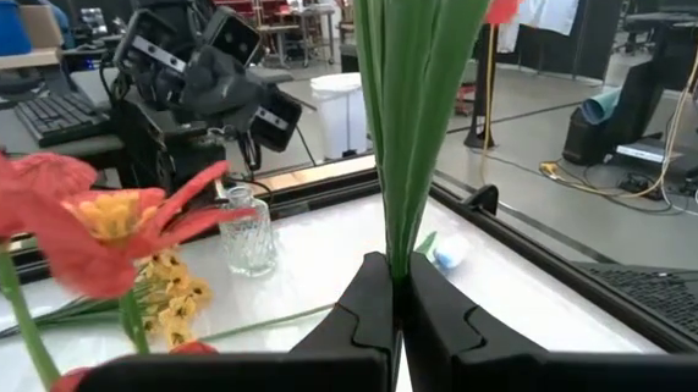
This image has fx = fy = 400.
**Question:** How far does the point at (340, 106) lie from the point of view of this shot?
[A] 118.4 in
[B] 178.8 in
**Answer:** [A] 118.4 in

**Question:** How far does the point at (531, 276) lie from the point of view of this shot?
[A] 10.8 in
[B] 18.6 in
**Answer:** [B] 18.6 in

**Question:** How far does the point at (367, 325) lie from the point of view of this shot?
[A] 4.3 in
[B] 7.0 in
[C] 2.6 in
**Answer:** [C] 2.6 in

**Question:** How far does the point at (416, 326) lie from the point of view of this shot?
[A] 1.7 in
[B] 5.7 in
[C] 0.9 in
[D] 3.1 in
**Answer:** [D] 3.1 in

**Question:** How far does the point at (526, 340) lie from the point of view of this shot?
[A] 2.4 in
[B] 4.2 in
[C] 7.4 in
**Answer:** [A] 2.4 in

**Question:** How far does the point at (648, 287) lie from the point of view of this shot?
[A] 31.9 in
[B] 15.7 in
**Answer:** [A] 31.9 in

